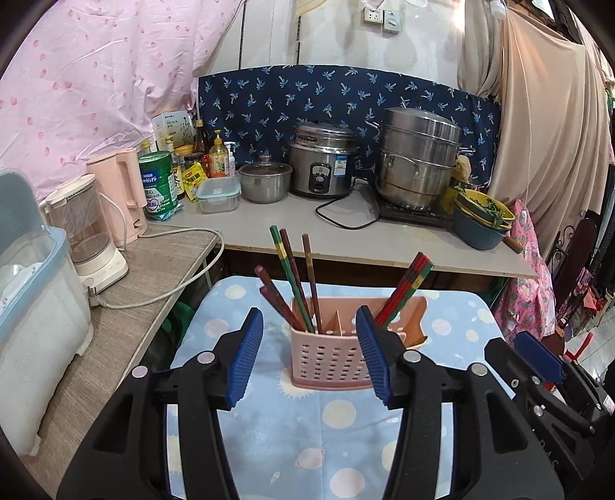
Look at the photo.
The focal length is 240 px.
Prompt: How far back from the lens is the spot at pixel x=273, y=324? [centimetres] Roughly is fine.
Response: 43 centimetres.

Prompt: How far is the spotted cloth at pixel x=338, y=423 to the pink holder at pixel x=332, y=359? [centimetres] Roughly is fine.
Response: 11 centimetres.

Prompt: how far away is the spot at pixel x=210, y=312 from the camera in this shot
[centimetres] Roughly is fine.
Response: 43 centimetres.

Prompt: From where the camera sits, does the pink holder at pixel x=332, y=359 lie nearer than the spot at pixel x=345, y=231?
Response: Yes.

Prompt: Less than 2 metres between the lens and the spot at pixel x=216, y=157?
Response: Yes.

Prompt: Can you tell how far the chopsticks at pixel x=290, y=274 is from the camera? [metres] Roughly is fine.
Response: 0.28 metres.

